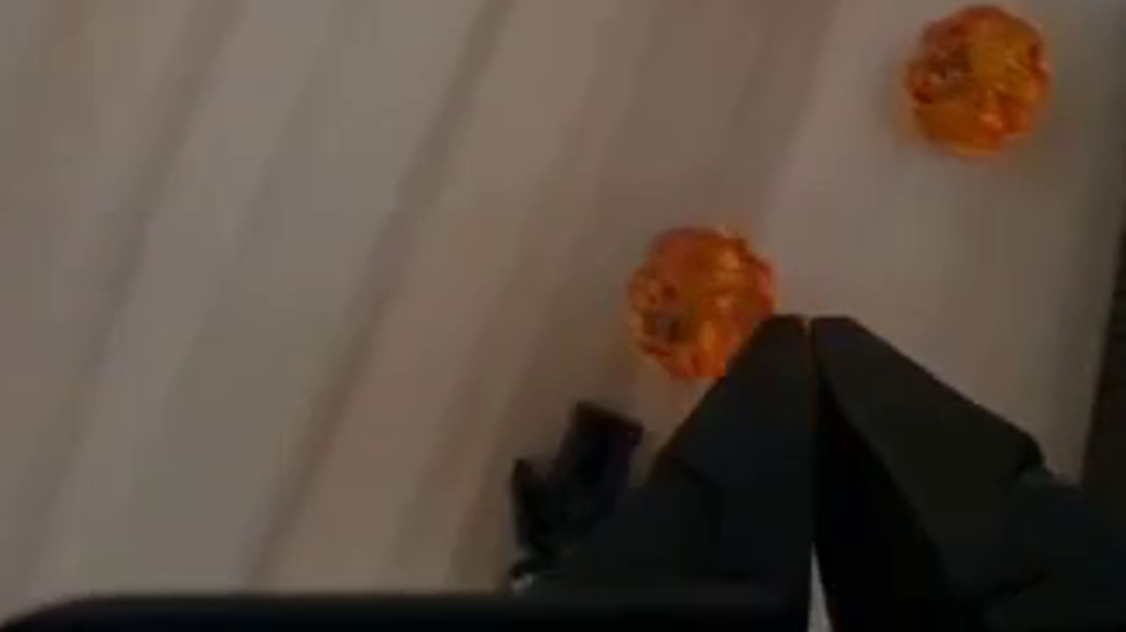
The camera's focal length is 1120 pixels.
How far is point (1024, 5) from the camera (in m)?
0.19
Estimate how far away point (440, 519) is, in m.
0.17
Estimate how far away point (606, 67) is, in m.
0.17
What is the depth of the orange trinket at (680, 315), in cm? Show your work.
Actual size: about 2.4 cm
Edges: (644, 360), (745, 238)
Apparent size = sqrt((745 - 644)^2 + (360 - 238)^2) = 158 px
Distance from the camera = focal length * actual size / apparent size = 1120 * 2.4 / 158 = 17.0 cm
